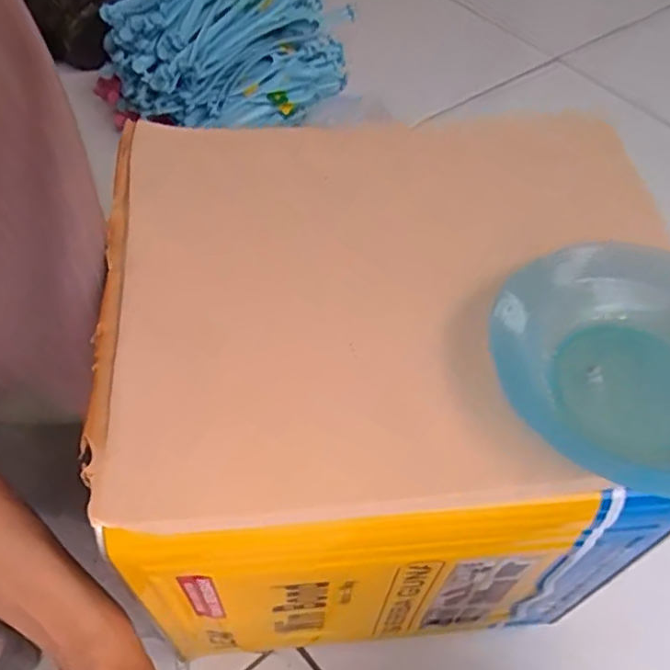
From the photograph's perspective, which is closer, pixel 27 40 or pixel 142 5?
pixel 27 40

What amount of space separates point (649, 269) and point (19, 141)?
0.904ft

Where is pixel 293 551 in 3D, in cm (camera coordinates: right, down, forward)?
(-1.7, 9.5, 25.9)

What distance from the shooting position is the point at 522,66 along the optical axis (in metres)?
0.960

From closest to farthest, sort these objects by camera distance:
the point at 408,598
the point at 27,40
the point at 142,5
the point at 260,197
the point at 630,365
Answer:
the point at 27,40 < the point at 630,365 < the point at 408,598 < the point at 260,197 < the point at 142,5

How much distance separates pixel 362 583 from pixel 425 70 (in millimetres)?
1021

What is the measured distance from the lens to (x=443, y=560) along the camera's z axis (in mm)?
280

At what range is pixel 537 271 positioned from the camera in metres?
0.276

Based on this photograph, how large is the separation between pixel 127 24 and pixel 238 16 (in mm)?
114

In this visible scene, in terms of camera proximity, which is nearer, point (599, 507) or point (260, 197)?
point (599, 507)

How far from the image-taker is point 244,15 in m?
0.700

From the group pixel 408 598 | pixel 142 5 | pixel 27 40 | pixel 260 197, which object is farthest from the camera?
pixel 142 5

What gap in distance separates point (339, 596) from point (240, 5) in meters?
0.617

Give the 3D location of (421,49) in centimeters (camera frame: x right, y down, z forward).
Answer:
(14.9, -46.8, 110.5)

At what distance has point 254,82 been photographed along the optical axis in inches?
27.77

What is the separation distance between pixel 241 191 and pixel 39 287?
4.89 inches

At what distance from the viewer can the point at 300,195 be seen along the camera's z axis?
0.364 m

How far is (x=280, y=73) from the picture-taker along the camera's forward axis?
70.3 cm

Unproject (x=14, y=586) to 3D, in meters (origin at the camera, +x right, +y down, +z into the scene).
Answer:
(-0.146, 0.116, 0.276)

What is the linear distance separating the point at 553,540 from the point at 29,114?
285 mm

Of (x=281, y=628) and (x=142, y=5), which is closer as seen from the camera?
(x=281, y=628)

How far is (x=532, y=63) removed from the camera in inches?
37.14

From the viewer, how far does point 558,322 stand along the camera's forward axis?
27.4cm
